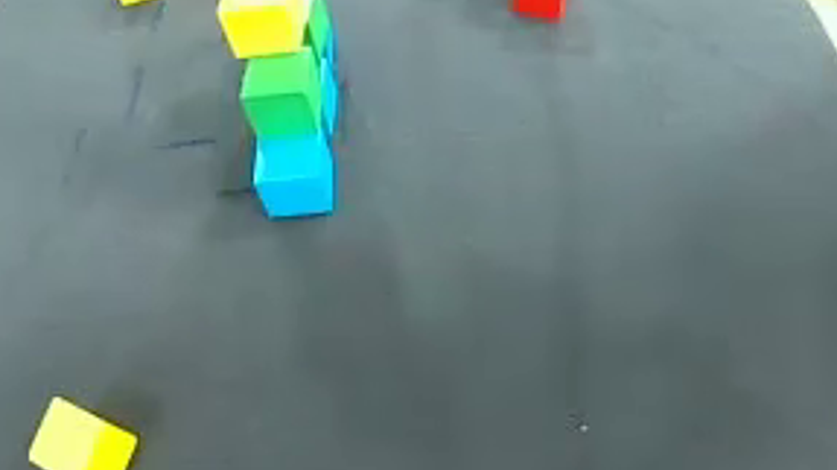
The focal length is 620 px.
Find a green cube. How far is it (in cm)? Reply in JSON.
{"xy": [281, 91], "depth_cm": 25.0}
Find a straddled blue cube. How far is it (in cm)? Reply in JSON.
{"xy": [293, 173], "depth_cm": 26.7}
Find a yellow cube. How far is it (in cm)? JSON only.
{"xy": [86, 451], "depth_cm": 22.4}
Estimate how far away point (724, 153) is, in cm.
26.7
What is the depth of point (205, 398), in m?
0.259
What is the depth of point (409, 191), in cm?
28.8
